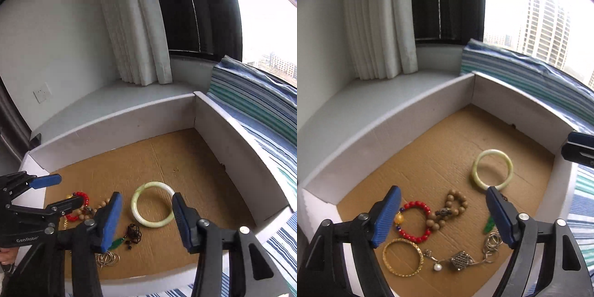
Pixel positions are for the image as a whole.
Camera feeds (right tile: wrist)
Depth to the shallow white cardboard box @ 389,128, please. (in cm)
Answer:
23.2 centimeters
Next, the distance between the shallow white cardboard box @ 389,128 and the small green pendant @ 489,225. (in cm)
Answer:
23.4 centimeters
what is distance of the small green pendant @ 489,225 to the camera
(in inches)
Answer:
7.6 inches
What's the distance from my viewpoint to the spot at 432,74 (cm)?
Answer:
55.0 centimeters
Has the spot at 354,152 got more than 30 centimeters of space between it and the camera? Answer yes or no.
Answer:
No
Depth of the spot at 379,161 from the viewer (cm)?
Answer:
25.7 centimeters
